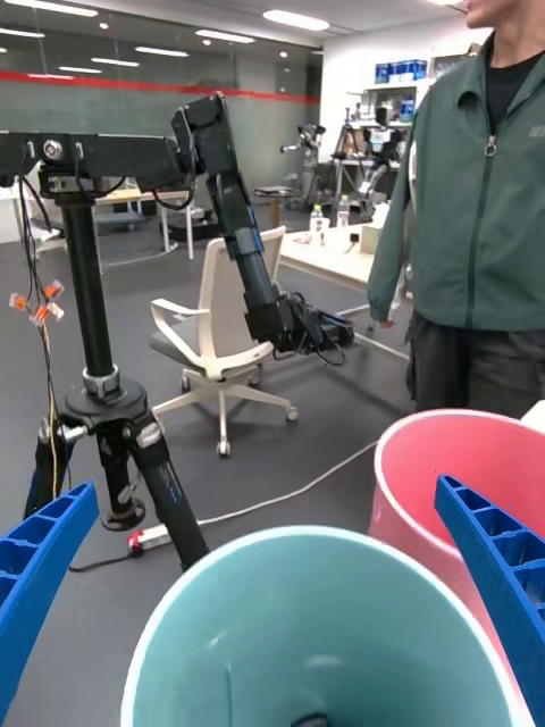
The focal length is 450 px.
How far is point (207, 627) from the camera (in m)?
0.245
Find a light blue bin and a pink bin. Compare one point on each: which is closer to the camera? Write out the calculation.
Light blue bin: pixel (284, 627), depth ~ 27.5 cm
Pink bin: pixel (510, 466), depth ~ 36.1 cm
Comparison: 27.5 < 36.1
Closer: light blue bin
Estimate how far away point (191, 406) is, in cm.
234.6
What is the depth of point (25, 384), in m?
2.515
